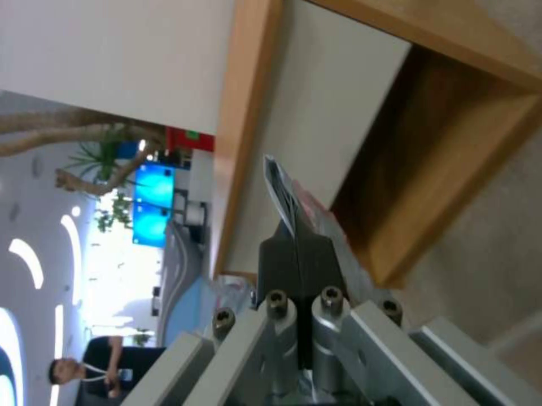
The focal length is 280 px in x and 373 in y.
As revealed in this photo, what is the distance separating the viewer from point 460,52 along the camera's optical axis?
12.41 inches

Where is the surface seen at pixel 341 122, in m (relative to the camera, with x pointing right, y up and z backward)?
(0.092, 0.082, -0.365)

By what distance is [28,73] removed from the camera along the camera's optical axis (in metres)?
0.614

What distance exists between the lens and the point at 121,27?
58.5cm

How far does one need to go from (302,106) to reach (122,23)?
1.551ft

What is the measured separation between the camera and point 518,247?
428 millimetres

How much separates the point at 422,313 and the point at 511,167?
26.6cm

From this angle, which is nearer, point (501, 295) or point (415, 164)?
point (501, 295)

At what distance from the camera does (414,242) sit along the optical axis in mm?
547

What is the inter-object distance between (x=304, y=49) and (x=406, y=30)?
0.110 metres

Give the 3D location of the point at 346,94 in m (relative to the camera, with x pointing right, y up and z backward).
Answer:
(0.092, 0.102, -0.340)

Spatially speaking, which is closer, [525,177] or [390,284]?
[525,177]

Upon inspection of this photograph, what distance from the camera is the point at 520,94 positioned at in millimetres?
389

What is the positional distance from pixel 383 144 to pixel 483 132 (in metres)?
0.227

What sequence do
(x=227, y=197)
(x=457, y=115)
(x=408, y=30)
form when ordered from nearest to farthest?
(x=408, y=30) → (x=227, y=197) → (x=457, y=115)

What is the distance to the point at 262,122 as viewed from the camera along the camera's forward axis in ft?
1.113

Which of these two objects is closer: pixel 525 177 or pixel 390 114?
pixel 525 177

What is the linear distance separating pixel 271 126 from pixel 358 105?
11.3cm

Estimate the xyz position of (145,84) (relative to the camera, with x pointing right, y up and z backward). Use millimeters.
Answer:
(-306, 218, -664)

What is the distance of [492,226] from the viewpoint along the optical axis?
466 millimetres

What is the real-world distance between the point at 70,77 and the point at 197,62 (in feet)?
0.957

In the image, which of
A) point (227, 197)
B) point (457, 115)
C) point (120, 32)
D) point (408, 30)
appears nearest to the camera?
point (408, 30)

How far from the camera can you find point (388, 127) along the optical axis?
0.635m
